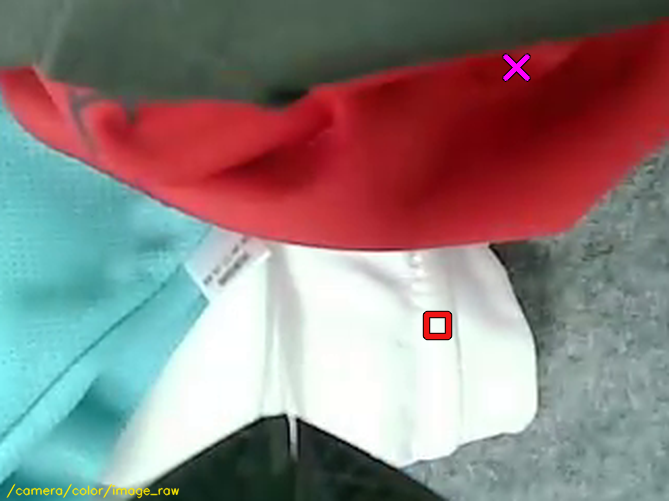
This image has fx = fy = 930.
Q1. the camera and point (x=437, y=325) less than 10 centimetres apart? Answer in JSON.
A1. {"result": false}

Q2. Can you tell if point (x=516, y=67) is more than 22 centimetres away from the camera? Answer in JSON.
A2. {"result": false}

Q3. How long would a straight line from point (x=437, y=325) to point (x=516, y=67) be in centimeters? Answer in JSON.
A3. {"result_cm": 5.5}

